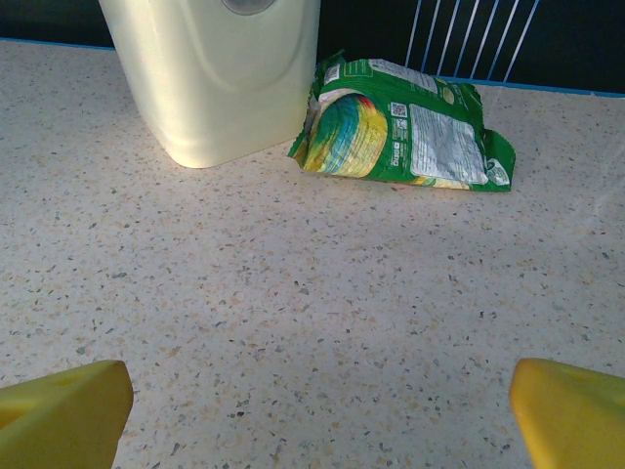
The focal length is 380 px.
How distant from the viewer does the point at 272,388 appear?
0.558 feet

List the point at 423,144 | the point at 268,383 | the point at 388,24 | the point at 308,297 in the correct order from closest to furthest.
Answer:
the point at 268,383, the point at 308,297, the point at 423,144, the point at 388,24

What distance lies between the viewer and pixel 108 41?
44.6 cm

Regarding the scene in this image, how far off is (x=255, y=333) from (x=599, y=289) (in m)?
0.194

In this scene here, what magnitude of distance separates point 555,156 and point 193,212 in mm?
283

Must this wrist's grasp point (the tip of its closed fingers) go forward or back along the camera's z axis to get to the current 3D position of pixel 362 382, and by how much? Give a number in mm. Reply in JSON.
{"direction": "forward", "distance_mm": 81}

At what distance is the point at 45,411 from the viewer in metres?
0.067

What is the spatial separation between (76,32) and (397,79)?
39.4 cm

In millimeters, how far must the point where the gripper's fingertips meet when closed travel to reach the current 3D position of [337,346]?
94

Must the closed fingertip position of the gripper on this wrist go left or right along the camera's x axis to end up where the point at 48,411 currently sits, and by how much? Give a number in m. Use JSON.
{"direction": "left", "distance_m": 0.049}

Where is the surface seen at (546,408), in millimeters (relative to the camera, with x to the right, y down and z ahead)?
(50, 36, 81)

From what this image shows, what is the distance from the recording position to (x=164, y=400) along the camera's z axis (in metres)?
0.164

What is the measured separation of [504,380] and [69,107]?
0.377 meters

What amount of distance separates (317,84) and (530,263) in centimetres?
19.2

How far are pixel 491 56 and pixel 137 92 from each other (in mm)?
357

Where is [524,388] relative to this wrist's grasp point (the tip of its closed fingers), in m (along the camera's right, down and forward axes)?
(0.048, 0.000, -0.005)

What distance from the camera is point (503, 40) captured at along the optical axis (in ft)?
1.297

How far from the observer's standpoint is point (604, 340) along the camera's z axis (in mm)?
193

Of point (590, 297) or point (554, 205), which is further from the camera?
point (554, 205)

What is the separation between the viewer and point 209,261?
8.55 inches

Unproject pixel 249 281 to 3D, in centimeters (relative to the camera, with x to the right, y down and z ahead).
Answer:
(-3.5, 2.4, 20.9)

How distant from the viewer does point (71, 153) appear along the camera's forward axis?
0.280m

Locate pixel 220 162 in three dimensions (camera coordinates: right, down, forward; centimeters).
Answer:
(-6.8, -5.5, 27.8)

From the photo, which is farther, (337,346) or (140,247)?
(140,247)

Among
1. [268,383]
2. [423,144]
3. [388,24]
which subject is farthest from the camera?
[388,24]

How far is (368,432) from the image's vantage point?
6.26 inches

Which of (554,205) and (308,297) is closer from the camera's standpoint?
(308,297)
